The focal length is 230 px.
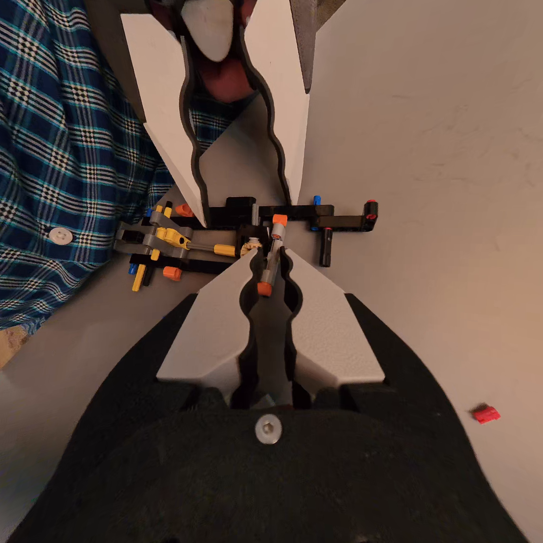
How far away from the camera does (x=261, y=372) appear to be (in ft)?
0.490

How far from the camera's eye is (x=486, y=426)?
0.118 m

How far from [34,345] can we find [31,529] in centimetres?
22.9

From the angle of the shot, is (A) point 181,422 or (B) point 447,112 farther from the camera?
(B) point 447,112

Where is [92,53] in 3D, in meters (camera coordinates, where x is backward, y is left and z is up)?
(-0.123, 0.097, 0.118)

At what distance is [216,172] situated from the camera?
18.5 centimetres

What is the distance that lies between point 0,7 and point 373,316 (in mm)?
199

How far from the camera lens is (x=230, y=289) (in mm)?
96

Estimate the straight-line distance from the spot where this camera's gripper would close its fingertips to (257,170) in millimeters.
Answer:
69

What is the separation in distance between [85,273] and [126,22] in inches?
5.66

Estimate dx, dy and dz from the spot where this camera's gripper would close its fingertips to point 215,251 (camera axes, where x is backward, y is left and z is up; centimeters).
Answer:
(-0.9, 4.0, -0.1)

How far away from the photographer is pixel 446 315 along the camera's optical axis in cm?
13.1

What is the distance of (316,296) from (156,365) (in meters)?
0.061

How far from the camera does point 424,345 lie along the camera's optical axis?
0.131m

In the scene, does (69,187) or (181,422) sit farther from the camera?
(69,187)

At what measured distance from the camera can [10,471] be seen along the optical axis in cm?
18.1

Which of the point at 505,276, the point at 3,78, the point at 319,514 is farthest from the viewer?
the point at 505,276

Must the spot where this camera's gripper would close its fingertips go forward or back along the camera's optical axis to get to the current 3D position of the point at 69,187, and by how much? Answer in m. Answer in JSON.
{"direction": "back", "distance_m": 0.021}

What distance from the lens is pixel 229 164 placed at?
18.3 cm

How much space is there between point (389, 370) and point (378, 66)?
20.9cm

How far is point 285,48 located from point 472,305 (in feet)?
0.547

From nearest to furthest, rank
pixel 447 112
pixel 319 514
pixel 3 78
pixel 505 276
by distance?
pixel 319 514 < pixel 3 78 < pixel 505 276 < pixel 447 112

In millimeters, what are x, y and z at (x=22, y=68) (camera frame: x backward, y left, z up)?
(-105, 115, 94)

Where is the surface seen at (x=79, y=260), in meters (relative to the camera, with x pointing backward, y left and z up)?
(-0.150, 0.126, 0.007)

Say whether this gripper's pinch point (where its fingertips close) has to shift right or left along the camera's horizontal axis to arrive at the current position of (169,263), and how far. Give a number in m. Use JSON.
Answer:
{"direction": "left", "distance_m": 0.074}

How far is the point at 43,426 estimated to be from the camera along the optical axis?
181 millimetres

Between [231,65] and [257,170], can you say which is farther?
[257,170]
